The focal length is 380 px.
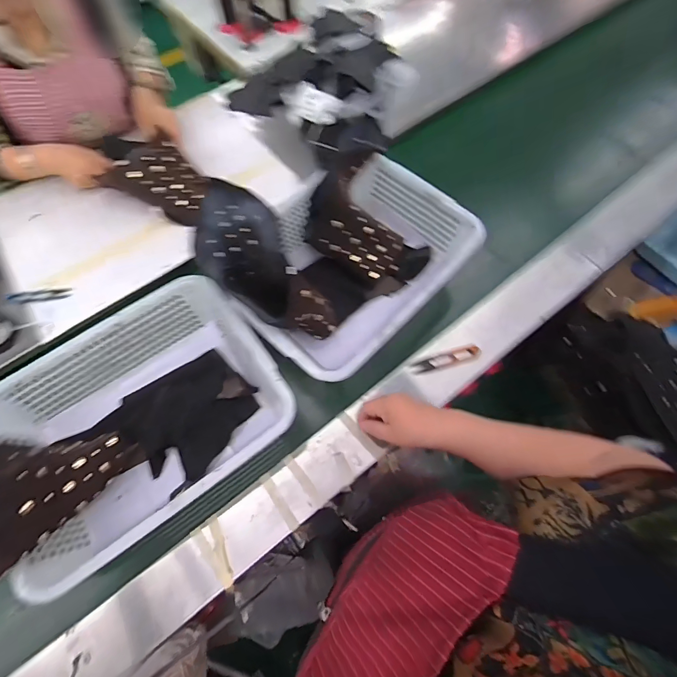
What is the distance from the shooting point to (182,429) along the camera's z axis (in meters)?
0.60

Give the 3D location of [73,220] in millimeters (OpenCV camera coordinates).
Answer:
(-535, -239, 760)

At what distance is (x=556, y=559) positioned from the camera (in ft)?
0.72

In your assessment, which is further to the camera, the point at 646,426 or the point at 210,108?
the point at 210,108

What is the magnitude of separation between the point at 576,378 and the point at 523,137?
124.7 centimetres

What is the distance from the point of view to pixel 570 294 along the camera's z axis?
2.161 feet

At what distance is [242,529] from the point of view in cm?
53.4

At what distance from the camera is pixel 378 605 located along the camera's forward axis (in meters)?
0.29

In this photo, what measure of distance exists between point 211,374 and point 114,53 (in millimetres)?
676

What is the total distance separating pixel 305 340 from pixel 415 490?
1.202ft

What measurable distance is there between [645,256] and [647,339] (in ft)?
1.54

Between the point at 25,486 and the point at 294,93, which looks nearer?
the point at 25,486

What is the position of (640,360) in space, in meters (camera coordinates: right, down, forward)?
(0.519, 0.037, 0.647)

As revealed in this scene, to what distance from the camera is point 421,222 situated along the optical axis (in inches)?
27.63

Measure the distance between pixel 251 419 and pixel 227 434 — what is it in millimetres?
46

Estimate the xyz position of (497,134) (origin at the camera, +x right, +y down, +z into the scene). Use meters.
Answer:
(0.705, -0.905, 1.667)

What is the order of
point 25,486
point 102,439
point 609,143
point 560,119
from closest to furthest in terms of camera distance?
point 25,486 → point 102,439 → point 609,143 → point 560,119

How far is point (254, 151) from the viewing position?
0.78 meters

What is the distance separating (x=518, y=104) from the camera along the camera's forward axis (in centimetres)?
152.4

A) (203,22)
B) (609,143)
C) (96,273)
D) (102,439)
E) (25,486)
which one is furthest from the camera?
(609,143)

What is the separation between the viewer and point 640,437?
64.4cm

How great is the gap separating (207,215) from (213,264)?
9.0 cm

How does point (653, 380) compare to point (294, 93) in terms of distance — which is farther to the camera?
point (294, 93)
